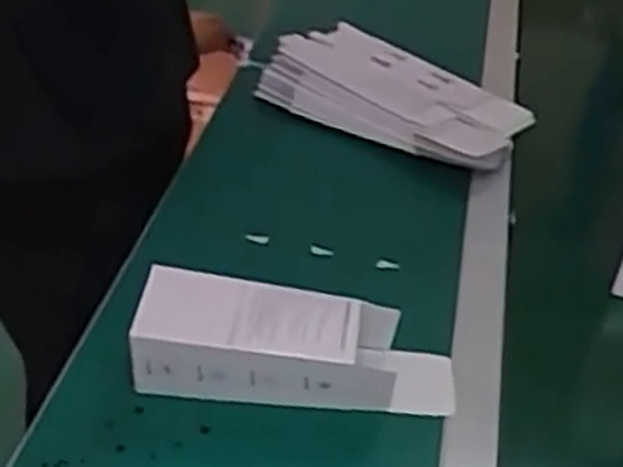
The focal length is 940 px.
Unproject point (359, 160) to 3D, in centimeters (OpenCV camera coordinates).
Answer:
(5.5, -8.1, 105.6)

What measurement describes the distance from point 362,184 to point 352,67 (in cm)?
13.7

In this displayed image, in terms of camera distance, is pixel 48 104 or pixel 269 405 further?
pixel 48 104

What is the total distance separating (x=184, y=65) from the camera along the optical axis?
0.973 m

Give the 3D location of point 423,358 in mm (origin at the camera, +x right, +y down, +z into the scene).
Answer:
(92, 103, 768)

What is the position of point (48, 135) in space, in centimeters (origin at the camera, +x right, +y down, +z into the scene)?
(-23.8, -8.8, 88.4)

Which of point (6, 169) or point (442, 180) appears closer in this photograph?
point (6, 169)

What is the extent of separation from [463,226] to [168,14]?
0.372 m

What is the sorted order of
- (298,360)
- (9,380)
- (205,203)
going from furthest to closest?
(9,380) → (205,203) → (298,360)

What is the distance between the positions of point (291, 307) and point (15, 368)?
5.082 feet

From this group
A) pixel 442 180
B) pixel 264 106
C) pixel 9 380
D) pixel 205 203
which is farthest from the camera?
pixel 9 380

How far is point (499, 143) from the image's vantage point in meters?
0.994

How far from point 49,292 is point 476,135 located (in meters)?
0.467

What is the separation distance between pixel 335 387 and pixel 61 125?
377mm

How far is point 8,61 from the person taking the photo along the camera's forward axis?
0.852 meters

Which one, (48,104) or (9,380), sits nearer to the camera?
(48,104)

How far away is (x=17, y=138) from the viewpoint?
882mm

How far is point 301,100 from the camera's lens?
106.8 centimetres

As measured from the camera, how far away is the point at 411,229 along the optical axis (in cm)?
106.1

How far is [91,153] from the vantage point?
0.904 m

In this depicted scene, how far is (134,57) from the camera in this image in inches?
36.16

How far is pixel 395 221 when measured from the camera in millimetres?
1075

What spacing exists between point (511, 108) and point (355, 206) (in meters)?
0.212
